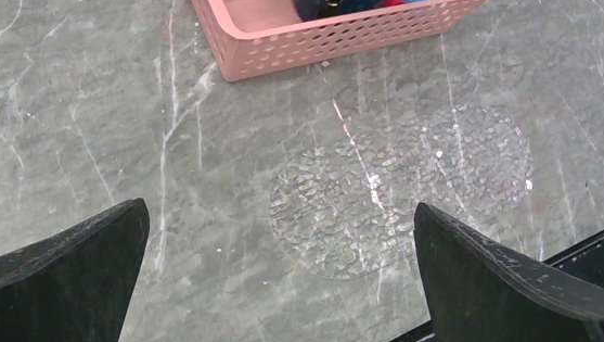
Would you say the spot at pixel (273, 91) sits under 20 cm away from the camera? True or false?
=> false
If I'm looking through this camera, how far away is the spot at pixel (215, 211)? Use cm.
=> 38.0 cm
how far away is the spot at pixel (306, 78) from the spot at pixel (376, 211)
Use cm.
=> 14.1 cm
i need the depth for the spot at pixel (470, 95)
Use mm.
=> 503 mm
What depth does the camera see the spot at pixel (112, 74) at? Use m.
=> 0.391 m
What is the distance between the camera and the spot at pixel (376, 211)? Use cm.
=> 42.4 cm
